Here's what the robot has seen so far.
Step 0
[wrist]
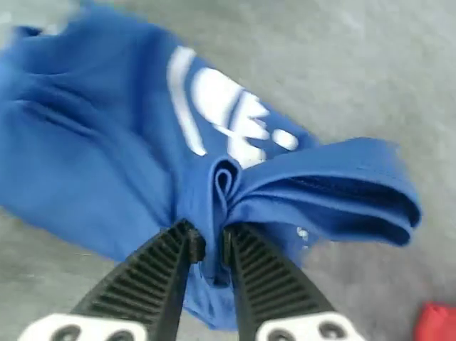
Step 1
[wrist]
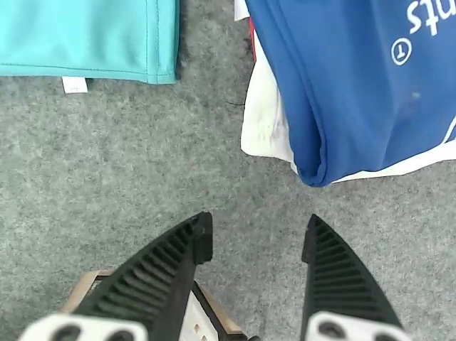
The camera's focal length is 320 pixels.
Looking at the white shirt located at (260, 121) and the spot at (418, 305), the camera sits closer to the white shirt located at (260, 121).
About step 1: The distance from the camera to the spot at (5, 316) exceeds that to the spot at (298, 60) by one hundred one millimetres.
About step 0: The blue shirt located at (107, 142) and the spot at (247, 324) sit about one hundred twenty-six millimetres from each other.
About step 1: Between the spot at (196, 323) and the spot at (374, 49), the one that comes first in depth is the spot at (374, 49).
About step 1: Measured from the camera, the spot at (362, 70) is one hundred forty-five millimetres away.
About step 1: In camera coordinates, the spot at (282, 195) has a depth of two hundred thirty-eight millimetres.
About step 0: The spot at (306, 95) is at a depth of two hundred fifteen millimetres.
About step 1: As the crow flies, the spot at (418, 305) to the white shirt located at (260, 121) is two hundred seventeen millimetres.
